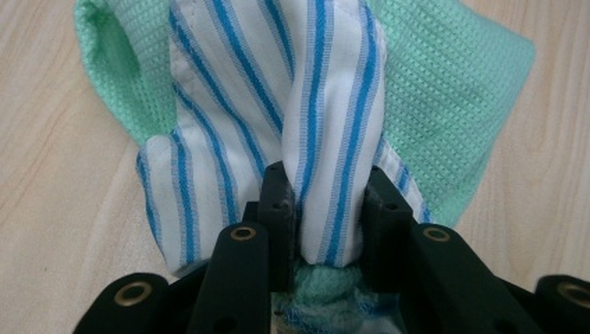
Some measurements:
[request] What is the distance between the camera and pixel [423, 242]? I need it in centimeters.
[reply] 6.7 cm
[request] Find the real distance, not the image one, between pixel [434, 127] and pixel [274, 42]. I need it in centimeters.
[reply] 5.6 cm
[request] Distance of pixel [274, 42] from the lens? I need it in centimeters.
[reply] 8.4 cm
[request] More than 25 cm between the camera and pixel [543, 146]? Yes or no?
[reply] no
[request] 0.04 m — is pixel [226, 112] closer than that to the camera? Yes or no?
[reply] no
